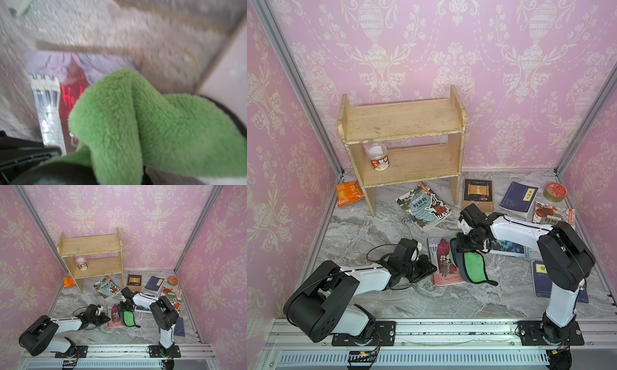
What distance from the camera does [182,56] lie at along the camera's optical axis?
0.073 m

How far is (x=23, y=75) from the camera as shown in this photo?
0.146m

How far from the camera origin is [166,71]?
0.079 metres

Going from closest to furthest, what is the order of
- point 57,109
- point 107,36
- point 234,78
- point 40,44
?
point 234,78 → point 107,36 → point 40,44 → point 57,109

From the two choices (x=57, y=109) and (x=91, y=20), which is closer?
(x=91, y=20)

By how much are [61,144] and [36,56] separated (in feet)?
0.403

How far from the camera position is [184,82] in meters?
0.077

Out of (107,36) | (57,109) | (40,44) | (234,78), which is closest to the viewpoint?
(234,78)

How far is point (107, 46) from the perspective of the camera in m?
0.088

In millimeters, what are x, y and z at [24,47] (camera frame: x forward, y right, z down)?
(127, -129, -55)

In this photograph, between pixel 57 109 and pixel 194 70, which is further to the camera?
pixel 57 109

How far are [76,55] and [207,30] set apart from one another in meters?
0.105

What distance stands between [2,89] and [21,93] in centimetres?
6.7

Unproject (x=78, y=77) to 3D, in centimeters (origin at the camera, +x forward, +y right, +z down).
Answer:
(10.9, -4.9, -1.5)

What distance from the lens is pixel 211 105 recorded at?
65 mm

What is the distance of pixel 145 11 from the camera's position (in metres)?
0.072

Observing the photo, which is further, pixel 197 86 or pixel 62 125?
pixel 62 125

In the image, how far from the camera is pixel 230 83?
2.65 inches

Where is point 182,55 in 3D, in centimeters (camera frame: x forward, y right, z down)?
(7.2, 4.0, -2.3)

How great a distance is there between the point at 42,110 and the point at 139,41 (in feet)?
0.543

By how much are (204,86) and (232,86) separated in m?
0.013

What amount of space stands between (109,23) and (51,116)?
0.142 meters

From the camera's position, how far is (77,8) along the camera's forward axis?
88 millimetres
